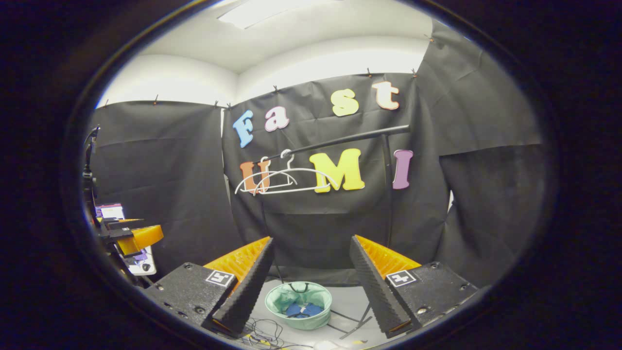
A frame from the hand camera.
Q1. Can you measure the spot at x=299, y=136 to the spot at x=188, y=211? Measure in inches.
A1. 50.2in

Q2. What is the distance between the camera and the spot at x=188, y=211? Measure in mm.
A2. 1063mm

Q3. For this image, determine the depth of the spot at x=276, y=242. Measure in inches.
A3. 49.8in

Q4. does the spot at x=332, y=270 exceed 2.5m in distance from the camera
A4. No

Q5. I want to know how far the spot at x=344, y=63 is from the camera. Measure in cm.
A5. 102.9cm

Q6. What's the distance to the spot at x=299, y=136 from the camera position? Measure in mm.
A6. 1152mm

